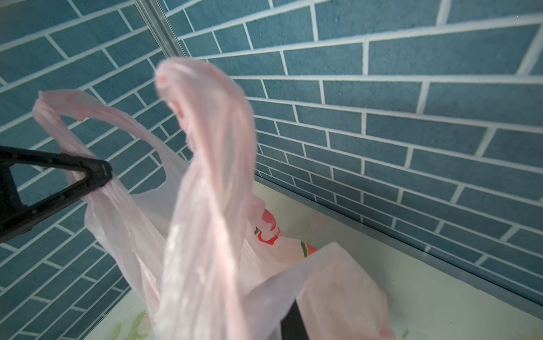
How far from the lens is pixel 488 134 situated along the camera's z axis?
7.97 inches

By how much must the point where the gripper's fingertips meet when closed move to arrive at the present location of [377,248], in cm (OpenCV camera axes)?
(21.2, 8.7, 30.0)

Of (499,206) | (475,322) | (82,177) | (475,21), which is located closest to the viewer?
(82,177)

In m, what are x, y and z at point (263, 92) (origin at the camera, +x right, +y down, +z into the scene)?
(-0.023, -0.153, 0.370)

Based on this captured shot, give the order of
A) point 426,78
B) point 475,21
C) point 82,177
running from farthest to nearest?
point 426,78 > point 475,21 > point 82,177

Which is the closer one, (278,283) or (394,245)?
(278,283)

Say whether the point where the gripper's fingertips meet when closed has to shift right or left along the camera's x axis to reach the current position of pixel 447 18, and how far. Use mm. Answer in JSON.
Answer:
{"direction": "right", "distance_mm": 153}

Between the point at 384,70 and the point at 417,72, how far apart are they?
3.3cm

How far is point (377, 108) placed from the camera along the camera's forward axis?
256 mm

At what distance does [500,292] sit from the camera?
30.6cm

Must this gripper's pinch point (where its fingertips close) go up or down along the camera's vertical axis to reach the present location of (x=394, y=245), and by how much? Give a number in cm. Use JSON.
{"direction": "down", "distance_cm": 8.2}

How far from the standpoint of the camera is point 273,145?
478mm

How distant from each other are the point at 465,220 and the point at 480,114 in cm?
16.3

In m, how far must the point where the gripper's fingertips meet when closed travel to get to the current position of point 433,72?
0.246

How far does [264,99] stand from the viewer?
382mm

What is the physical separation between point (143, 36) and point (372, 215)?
0.610 m

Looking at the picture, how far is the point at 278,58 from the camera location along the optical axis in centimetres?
29.7

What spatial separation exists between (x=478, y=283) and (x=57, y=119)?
557 millimetres

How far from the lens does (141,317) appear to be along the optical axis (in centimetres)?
43.6

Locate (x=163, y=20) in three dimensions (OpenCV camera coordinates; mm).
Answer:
(-232, -303, 394)

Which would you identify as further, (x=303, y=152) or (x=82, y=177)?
(x=303, y=152)

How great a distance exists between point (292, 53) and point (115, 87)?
0.378 metres

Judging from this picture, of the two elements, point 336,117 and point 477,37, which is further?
point 336,117

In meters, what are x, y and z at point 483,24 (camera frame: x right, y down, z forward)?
(0.173, -0.120, 0.159)

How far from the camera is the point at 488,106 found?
18.8 cm

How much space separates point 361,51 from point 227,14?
21.8 centimetres

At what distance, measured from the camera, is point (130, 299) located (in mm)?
473
